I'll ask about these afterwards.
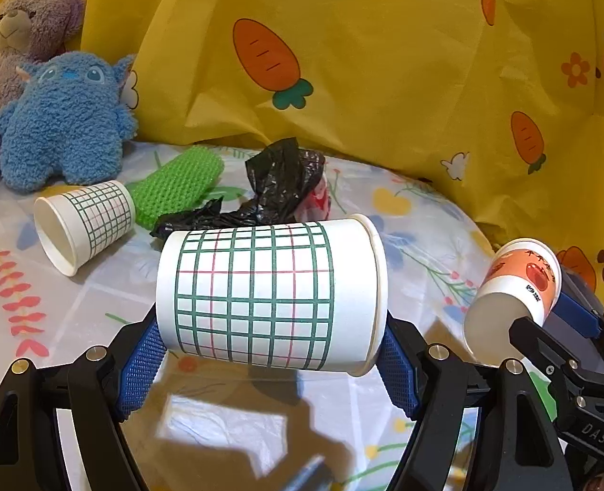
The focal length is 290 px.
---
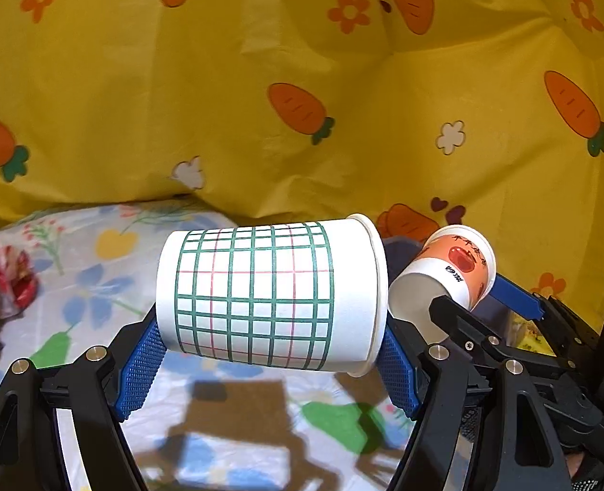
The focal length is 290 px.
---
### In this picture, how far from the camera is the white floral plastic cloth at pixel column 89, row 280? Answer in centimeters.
I'd estimate 28.3 centimeters.

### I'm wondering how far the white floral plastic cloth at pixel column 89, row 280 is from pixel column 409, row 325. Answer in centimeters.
Approximately 34.9 centimeters.

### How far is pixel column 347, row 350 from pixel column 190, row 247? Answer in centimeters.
Just about 6.6 centimeters.

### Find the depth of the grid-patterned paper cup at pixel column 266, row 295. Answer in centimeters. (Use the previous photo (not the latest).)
It's about 9.0 centimeters away.

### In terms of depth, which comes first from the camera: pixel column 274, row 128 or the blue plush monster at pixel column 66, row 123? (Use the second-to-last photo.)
The nearer one is the blue plush monster at pixel column 66, row 123.

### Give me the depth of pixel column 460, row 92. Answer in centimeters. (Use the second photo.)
That's 43.5 centimeters.

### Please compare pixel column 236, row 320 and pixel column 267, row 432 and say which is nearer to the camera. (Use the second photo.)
Pixel column 236, row 320 is closest.

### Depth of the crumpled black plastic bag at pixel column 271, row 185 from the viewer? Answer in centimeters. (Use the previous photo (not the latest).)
That's 24.9 centimeters.

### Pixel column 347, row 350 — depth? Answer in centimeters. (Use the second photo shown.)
Pixel column 347, row 350 sits about 9.3 centimeters away.

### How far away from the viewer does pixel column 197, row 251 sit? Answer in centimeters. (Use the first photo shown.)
Somewhere near 9.7 centimeters.

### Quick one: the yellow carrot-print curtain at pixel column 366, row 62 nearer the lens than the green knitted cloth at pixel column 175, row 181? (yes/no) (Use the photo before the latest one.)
No.

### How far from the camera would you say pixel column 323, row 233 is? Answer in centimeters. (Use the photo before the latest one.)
It's about 10.1 centimeters away.

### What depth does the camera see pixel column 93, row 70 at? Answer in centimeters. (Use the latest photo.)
23.1 centimeters or so.

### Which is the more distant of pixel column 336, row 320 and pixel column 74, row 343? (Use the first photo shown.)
It would be pixel column 74, row 343.

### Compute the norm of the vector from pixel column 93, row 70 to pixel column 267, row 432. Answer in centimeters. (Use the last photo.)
I'd say 43.0 centimeters.

